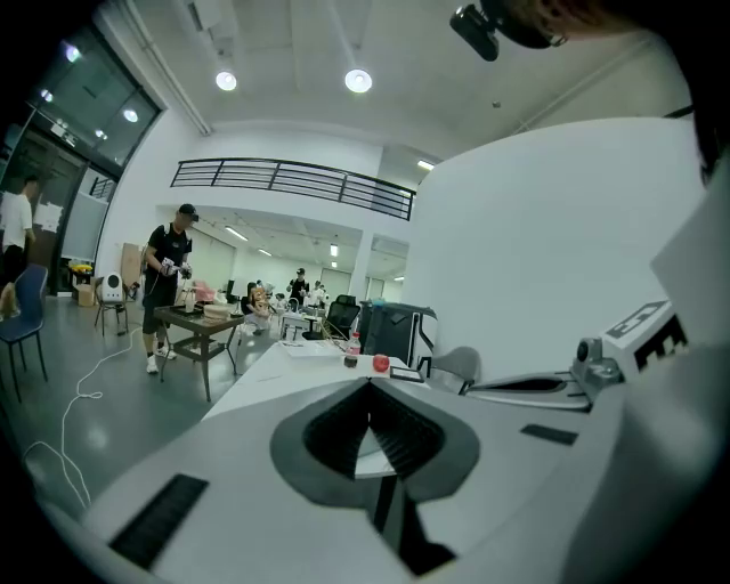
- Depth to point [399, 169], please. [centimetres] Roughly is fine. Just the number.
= 407
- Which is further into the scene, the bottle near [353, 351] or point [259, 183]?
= point [259, 183]
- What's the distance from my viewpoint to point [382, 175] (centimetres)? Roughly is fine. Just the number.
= 408
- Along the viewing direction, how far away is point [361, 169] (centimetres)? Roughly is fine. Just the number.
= 332
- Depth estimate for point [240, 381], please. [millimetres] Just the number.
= 420
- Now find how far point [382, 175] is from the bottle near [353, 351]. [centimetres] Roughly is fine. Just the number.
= 485
